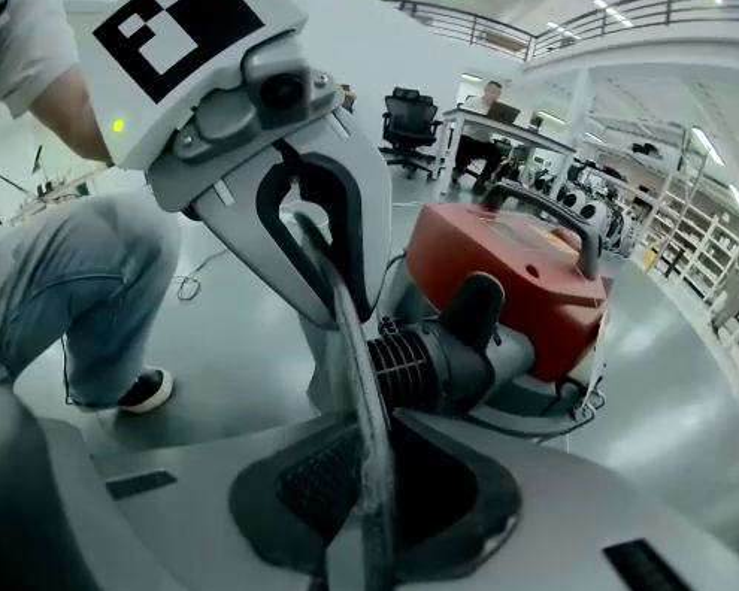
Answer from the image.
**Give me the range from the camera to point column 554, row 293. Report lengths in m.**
0.160 metres

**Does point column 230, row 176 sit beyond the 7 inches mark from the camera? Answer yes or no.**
no

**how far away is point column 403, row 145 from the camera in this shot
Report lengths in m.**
2.277 metres

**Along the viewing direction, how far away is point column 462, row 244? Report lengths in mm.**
211 millimetres

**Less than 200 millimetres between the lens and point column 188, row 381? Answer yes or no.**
no

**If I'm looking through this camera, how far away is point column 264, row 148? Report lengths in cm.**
10.0 centimetres

